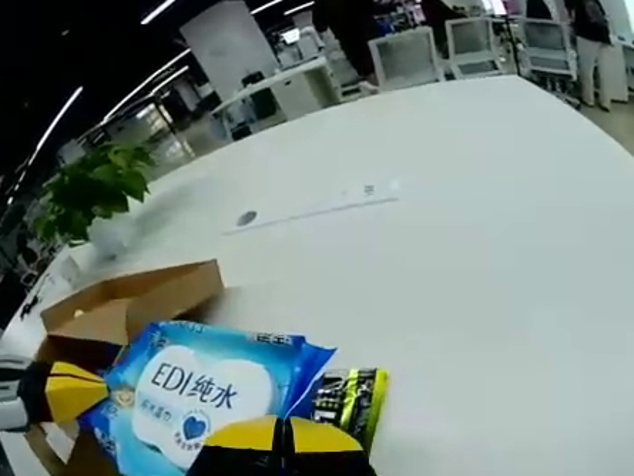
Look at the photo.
Can you tell how far the green-and-black packet at (349, 398) is from the camera?
Answer:
205 mm.
Estimate the extra distance from the camera to point (141, 213) compared with the pack at (195, 388).
Answer:
753 mm.
what depth is point (308, 433) at
Answer:
83 mm.
what is distance of point (104, 194) to the camera
Answer:
585 mm.
